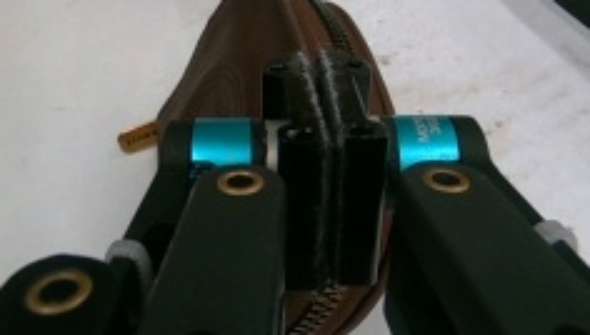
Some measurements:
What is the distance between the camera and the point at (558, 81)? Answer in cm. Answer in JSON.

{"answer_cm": 23.1}

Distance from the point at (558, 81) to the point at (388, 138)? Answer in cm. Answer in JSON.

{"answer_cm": 17.5}

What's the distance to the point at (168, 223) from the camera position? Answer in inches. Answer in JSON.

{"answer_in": 3.1}

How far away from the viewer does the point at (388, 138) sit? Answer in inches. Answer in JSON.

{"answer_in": 3.5}

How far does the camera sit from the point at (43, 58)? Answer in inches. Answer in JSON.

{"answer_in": 9.6}

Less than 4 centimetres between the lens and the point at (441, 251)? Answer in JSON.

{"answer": false}

